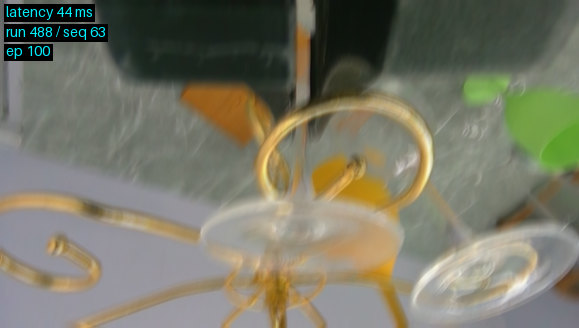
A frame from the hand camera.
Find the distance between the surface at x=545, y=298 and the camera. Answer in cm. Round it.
The camera is 73 cm from the surface at x=545, y=298.

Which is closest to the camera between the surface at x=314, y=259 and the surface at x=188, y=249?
The surface at x=314, y=259 is the nearer one.

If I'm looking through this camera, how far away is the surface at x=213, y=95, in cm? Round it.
About 41 cm.

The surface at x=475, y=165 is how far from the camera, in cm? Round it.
It's roughly 58 cm from the lens.

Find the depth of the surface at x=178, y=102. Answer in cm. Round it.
43 cm.

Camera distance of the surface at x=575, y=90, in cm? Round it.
49 cm or so.

